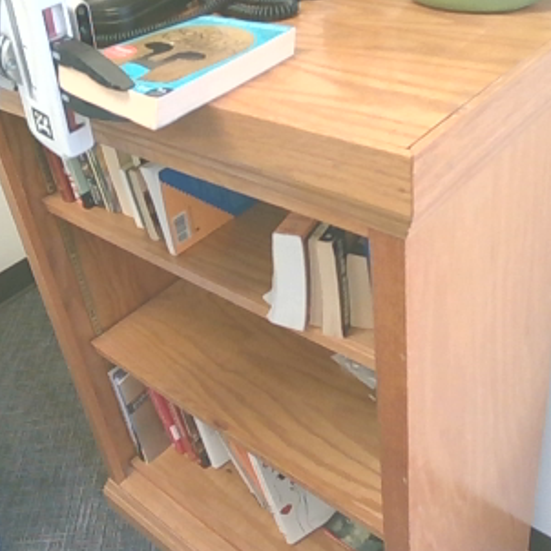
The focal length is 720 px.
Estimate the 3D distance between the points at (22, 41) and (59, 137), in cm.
10.3
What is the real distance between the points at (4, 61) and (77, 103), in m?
0.092
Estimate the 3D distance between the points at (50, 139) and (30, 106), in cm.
4.0
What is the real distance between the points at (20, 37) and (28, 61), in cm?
2.4
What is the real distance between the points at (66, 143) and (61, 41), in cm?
11.5
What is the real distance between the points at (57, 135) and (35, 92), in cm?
4.9
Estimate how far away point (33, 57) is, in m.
0.690
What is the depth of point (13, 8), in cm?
66.9
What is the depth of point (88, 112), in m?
0.684
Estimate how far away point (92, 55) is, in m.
0.651
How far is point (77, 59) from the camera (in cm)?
64.8
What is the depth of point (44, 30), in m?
0.662
